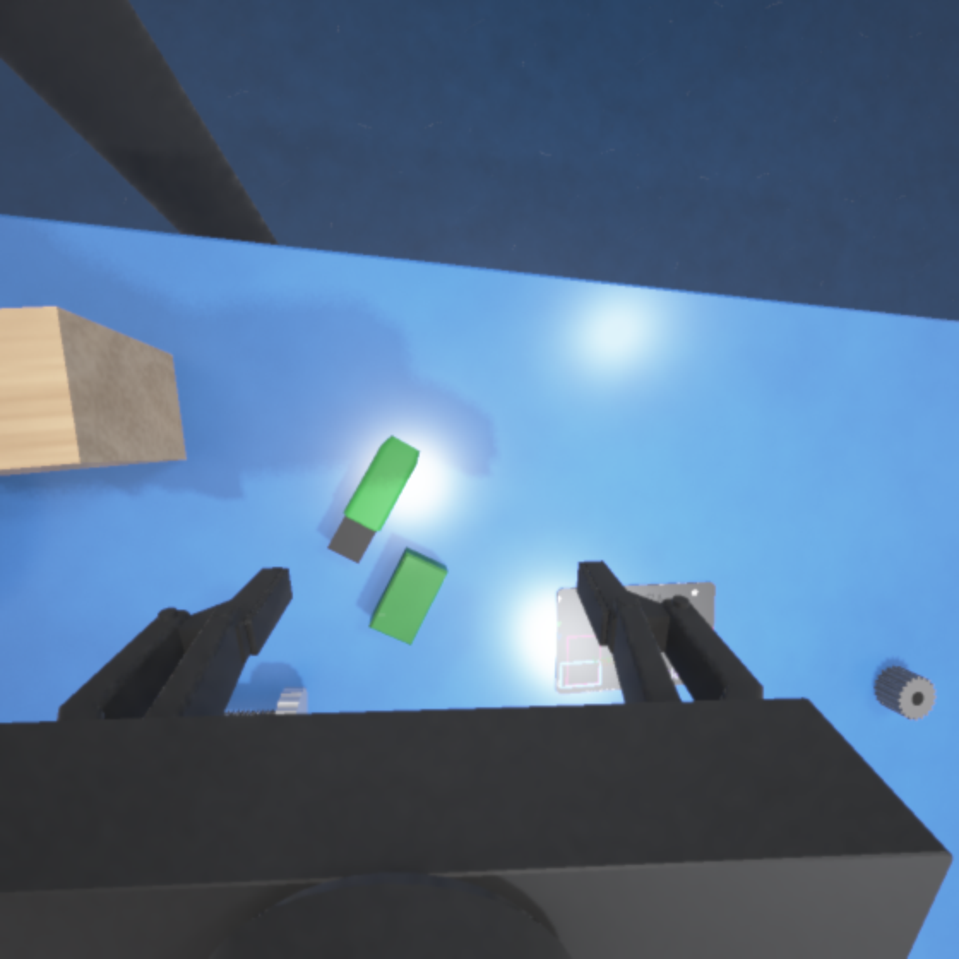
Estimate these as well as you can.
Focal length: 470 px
<question>Could you work out how far sideways the hand must move to line up with the gear, in metres? Digits only. Positive means right.</question>
<answer>0.245</answer>
<question>Starting from the current fingertip position, how should the arm move in the gripper frame to reach the block seen at 408,596, in metres? Digits only. Use signs: + is right and down and forward.</question>
<answer>-0.015, 0.031, 0.038</answer>
<question>Horizontally speaking, is the block seen at 83,396 right of the tool tip? Return a boolean.</question>
<answer>false</answer>
<question>What distance separates the point at 350,612 from the camera, in metres? Digits only.</question>
<answer>0.218</answer>
<question>Which direction, left or right, aligns the end effector with the plug?</question>
<answer>left</answer>
<question>is the point at 774,586 more right than the gripper fingers
Return a boolean.</question>
<answer>true</answer>
<question>Test item: indicate whether the point at 110,334 is located left or right of the gripper.</question>
<answer>left</answer>
